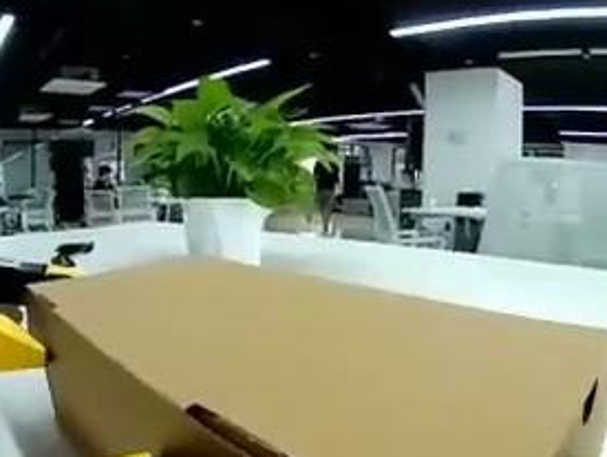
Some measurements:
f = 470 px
Euclidean distance the point at [515, 453] to the point at [329, 433] (centimetres): 4.1
the point at [422, 122] or the point at [526, 248] farther away: point at [422, 122]
camera depth of the point at [486, 91] (centimetres): 502.9
the point at [438, 9] depth value (centimetres): 355.3
